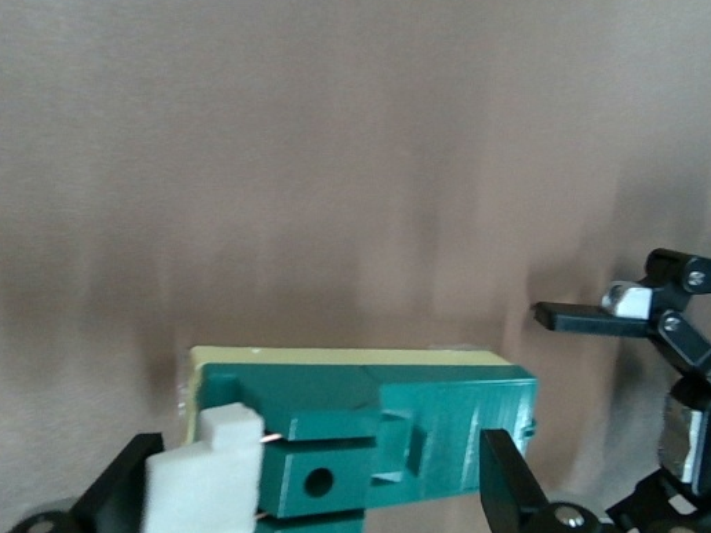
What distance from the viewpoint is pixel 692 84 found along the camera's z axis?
0.792ft

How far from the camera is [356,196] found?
0.605 ft

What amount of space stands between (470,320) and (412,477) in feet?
0.222

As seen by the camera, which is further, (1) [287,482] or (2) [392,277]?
(2) [392,277]

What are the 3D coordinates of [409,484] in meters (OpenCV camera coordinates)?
(0.018, 0.070, 0.174)

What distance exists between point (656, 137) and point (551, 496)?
17.5cm

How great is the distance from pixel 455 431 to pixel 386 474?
1.07 inches

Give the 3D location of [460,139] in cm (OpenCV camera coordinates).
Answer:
(3.9, -4.7, 19.7)

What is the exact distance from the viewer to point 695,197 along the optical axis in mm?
257

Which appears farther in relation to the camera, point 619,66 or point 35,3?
point 619,66

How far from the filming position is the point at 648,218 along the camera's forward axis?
0.247m

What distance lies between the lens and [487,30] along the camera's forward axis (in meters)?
0.192

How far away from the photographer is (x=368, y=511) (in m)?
0.213

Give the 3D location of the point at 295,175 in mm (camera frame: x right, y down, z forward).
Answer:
(-20, -30, 174)

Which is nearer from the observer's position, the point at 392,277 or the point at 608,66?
the point at 392,277

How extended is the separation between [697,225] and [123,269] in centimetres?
26.2

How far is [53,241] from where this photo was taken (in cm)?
15.0

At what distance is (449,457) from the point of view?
0.591ft

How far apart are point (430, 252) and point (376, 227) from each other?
0.025 meters

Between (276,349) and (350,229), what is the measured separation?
48 millimetres

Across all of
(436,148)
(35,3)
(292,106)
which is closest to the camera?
(35,3)

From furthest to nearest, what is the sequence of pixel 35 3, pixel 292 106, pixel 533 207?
pixel 533 207 → pixel 292 106 → pixel 35 3

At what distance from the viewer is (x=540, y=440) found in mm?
246
